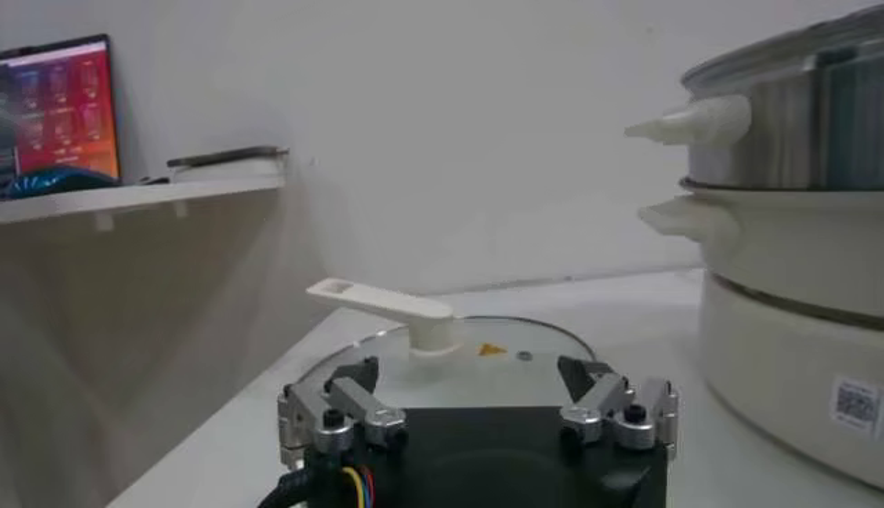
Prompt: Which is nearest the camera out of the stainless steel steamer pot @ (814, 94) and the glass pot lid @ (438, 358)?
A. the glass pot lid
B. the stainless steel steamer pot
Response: B

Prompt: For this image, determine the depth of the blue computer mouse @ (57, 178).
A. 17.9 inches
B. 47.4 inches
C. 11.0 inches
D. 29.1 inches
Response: A

